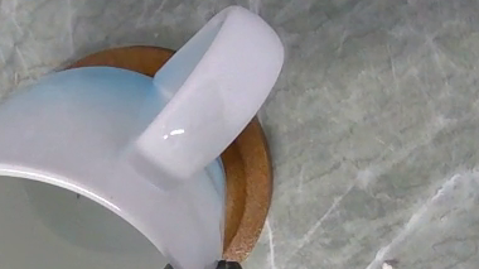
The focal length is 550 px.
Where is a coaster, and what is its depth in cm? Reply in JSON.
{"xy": [245, 158], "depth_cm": 21.9}
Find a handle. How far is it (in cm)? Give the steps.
Position in the image: (214, 82)
Endpoints: (139, 167), (269, 25)
Size in the image = sqrt((269 - 139)**2 + (167 - 25)**2) = 193 px
Actual size ~ 4.3 cm
Distance = focal length * actual size / size in the image = 550 * 4.3 / 193 = 12.3 cm
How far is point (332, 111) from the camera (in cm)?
21.7
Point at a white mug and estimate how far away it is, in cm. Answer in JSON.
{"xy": [18, 241], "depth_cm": 18.1}
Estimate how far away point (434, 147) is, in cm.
21.4
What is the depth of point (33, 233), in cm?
18.7
